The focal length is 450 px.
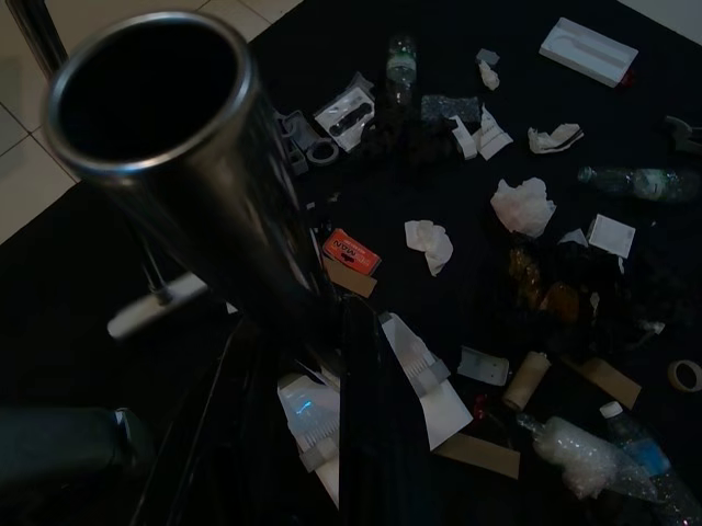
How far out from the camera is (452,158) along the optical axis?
0.708 meters

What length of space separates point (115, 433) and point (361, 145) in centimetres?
50.6

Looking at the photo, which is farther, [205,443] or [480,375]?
[480,375]

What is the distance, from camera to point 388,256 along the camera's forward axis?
2.159ft

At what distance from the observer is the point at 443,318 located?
623 mm

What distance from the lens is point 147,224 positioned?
0.062 m

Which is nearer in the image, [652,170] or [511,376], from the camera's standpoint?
[511,376]

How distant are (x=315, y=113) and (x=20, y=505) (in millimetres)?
628

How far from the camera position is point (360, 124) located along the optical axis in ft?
2.381

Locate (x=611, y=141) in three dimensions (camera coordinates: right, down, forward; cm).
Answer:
(41.9, -19.0, 71.3)

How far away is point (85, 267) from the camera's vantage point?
0.682 meters

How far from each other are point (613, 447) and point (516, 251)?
258 mm

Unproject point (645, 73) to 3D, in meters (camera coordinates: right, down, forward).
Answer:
(0.506, -0.320, 0.762)

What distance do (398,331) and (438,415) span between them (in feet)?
0.417

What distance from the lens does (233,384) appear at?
7.4 centimetres

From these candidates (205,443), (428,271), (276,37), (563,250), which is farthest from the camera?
(276,37)

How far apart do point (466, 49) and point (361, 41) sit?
0.623ft

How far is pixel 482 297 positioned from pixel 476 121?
296 millimetres

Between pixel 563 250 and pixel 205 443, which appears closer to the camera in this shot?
pixel 205 443

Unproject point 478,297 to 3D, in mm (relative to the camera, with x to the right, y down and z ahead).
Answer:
(180, 55, 631)

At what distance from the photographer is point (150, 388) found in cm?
61.3

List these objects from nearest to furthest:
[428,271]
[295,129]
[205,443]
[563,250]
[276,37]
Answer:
[205,443]
[563,250]
[428,271]
[295,129]
[276,37]

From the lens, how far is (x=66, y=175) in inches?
29.51
